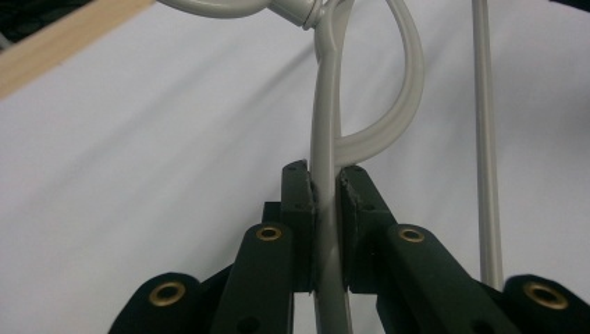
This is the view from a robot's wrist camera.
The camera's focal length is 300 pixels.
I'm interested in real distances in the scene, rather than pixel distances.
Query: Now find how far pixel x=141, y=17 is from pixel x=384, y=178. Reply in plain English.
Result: A string stretched from pixel x=384, y=178 to pixel x=141, y=17 would measure 313 mm.
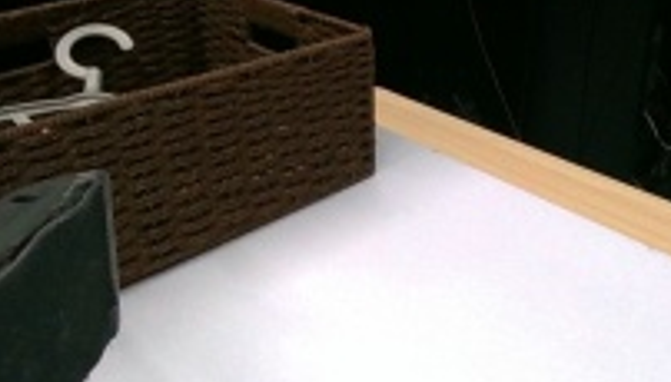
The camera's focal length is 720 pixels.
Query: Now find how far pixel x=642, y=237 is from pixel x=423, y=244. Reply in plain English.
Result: A string stretched from pixel x=423, y=244 to pixel x=642, y=237 would measure 163 mm.
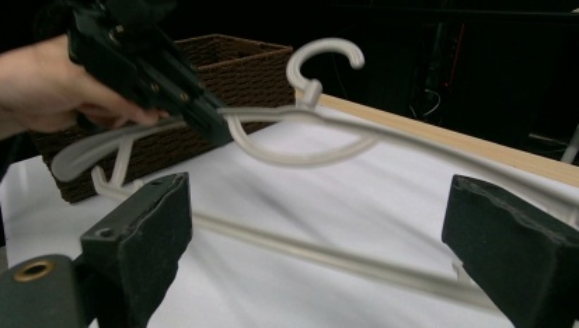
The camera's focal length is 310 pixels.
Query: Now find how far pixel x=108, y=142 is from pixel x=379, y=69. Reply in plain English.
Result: A string stretched from pixel x=379, y=69 to pixel x=108, y=142 would measure 1455 mm.
